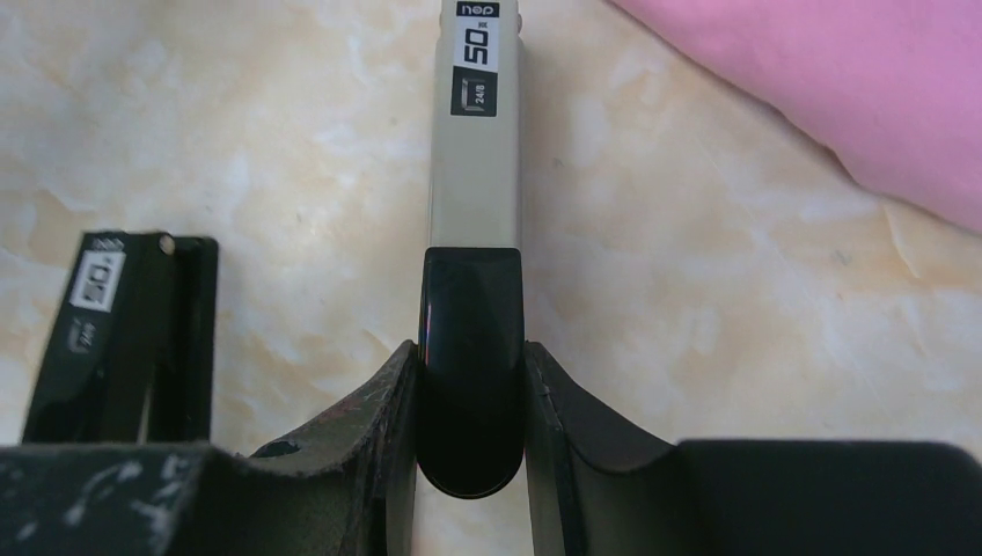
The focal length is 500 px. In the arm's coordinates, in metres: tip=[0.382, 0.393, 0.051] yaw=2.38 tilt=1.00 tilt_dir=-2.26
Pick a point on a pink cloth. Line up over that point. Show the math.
Pink cloth: at (864, 66)
Going straight down, the gripper lands at: (478, 350)
Error right in the picture ≈ 0.110 m
Error up in the picture ≈ 0.080 m
Picture right, in the arm's axes = (cos(yaw), sin(yaw)) = (cos(2.38), sin(2.38)) = (-0.724, 0.690)
Picture up, in the arm's axes = (-sin(yaw), cos(yaw)) = (-0.690, -0.724)
Move = error right × picture right + error up × picture up = 0.110 × (-0.724, 0.690) + 0.080 × (-0.690, -0.724) = (-0.135, 0.018) m
Goal = tip + move = (0.382, 0.393) + (-0.135, 0.018) = (0.247, 0.411) m
Length of the move = √((-0.135)² + 0.018²) = 0.136 m
Lined up before moving (within 0.02 m)? 0.136 ≥ 0.02, so no
